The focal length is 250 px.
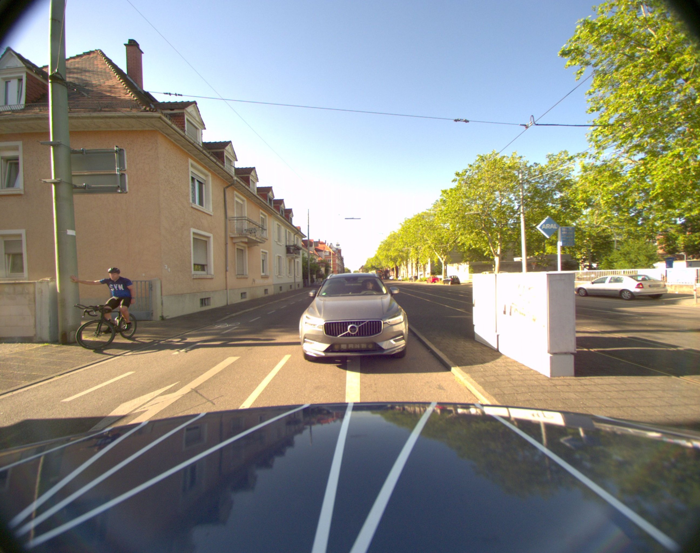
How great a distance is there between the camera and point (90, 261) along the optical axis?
9137 millimetres

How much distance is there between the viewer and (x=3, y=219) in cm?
923

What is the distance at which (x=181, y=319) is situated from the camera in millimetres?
10245

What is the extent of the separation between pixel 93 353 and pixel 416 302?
12542 millimetres

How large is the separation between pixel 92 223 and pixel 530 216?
1331 inches

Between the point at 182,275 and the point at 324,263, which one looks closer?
the point at 182,275

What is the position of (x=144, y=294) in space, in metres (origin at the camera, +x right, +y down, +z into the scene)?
(-7.73, 0.59, 9.20)

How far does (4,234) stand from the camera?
9228 mm

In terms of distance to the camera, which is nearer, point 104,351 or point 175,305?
point 104,351

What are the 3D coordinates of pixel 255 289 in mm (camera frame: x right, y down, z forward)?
(-7034, 766, 17972)

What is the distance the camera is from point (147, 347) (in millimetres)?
6478

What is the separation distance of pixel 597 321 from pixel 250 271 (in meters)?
17.7

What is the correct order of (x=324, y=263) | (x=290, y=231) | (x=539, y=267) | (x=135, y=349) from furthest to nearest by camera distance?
1. (x=324, y=263)
2. (x=539, y=267)
3. (x=290, y=231)
4. (x=135, y=349)

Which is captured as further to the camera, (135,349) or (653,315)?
(653,315)

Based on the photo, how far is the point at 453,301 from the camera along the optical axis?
13.6m

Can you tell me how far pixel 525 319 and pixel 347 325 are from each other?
262cm

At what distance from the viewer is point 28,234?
9214mm

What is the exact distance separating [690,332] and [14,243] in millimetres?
21463

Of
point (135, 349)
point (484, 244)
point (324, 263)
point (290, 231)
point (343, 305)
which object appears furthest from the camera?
point (324, 263)

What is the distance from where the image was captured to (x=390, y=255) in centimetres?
7696

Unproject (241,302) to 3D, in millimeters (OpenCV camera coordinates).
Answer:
(-7037, 1476, 15671)

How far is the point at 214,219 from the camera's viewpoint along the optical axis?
1295 cm

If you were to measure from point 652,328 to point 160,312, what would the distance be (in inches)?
599
